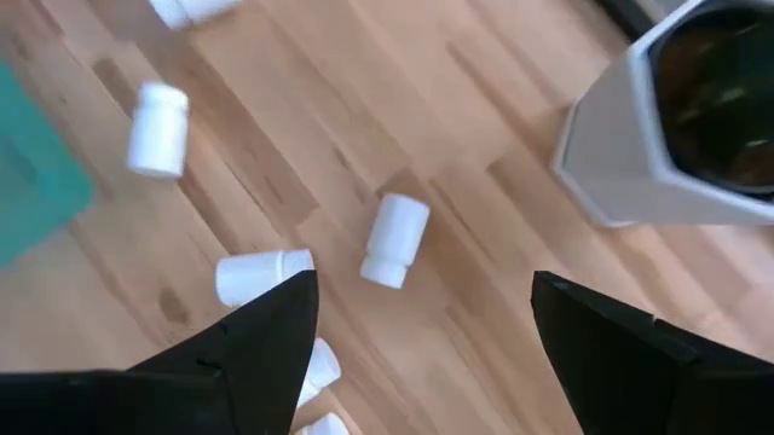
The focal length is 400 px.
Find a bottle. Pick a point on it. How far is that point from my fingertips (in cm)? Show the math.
Where the fingertips would meet: at (432, 285), depth ≈ 10.9 cm
Bottle: at (404, 213), depth ≈ 30.8 cm
Forward = object depth − fingertip depth = 30.8 − 10.9 = 19.9 cm
Right of the fingertips ≈ -0.3 cm
Down from the fingertips ≈ -2.3 cm
Distance = √(forward² + right² + down²) = √(19.9² + (-0.3)² + (-2.3)²) = 20.0 cm
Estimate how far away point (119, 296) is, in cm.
33.4
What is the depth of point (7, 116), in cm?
34.6
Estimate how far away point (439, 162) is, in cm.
35.1
